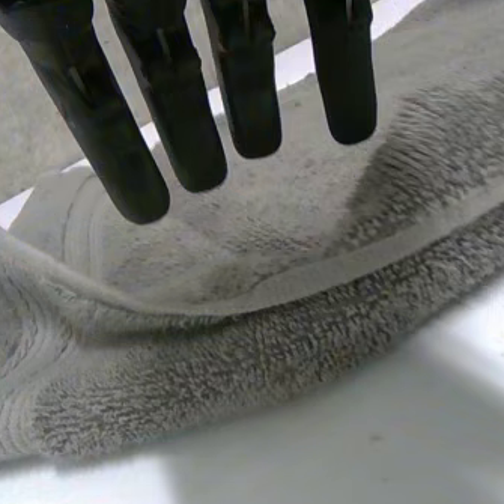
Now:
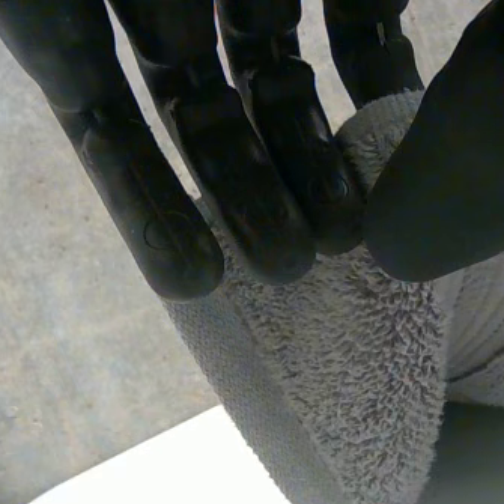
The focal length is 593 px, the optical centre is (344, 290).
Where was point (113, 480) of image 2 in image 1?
out of view
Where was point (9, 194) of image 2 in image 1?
out of view
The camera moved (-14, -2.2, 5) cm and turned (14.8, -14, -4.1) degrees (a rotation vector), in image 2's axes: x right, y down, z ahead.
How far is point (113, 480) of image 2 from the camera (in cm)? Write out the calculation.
Match in image 1: out of view, so can't triangulate
Depth ≈ 53.2 cm
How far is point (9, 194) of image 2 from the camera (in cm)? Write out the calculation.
Match in image 1: out of view, so can't triangulate
Depth ≈ 53.2 cm
